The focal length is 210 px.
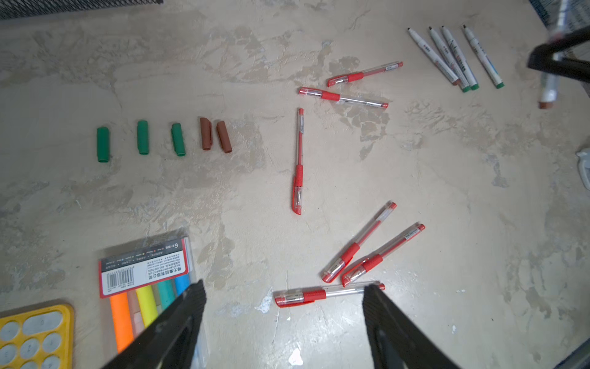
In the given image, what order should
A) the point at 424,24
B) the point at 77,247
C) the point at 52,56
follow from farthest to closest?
the point at 424,24
the point at 52,56
the point at 77,247

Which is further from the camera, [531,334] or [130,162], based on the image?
[531,334]

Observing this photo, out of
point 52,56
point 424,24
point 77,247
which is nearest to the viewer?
point 77,247

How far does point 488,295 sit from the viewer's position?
301mm

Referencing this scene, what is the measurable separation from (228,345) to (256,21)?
44.1cm

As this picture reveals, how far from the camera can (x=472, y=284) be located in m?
0.301

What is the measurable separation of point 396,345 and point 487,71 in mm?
530

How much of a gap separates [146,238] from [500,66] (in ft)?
2.181

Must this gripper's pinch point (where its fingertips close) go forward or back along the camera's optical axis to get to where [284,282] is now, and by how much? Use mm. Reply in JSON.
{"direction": "forward", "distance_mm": 171}

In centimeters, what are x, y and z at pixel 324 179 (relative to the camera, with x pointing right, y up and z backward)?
(5.8, 0.0, -30.2)

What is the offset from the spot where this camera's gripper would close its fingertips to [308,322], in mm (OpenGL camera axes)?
(29, -119, -165)

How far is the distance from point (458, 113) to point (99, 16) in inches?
23.53

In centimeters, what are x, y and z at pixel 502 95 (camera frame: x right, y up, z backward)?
(40.5, 14.6, -38.4)

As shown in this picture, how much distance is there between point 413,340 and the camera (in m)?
0.062

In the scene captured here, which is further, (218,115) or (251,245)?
(218,115)

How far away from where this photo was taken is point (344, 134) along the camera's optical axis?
321mm

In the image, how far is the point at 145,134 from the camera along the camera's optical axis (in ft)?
0.899

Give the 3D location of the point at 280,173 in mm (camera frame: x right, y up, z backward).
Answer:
(-7, 7, -294)

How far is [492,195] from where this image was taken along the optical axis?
338mm

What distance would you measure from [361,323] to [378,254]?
85 mm

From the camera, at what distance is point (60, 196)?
25.1 cm

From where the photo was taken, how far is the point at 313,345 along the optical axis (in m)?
0.256

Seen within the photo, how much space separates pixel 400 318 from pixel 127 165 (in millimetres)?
320

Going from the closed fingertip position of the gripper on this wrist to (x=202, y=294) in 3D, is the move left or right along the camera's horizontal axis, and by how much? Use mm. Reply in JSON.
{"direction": "left", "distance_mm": 38}

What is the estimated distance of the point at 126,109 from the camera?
284 mm

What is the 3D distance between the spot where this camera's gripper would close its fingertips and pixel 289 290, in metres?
0.189
